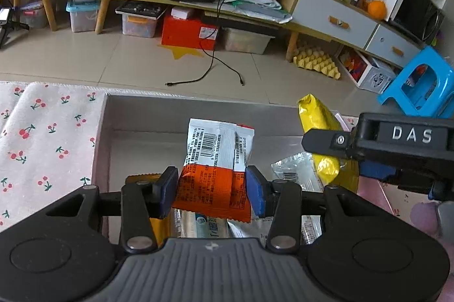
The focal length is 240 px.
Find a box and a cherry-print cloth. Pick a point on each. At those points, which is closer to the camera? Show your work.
Box: at (190, 34), depth ≈ 93.1 cm
Cherry-print cloth: at (23, 144), depth ≈ 17.4 cm
Compare the depths: 17.4 < 93.1
Answer: cherry-print cloth
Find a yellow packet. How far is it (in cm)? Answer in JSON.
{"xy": [335, 170], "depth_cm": 14.4}
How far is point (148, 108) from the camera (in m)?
0.200
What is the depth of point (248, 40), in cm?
101.4
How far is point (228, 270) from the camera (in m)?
0.050
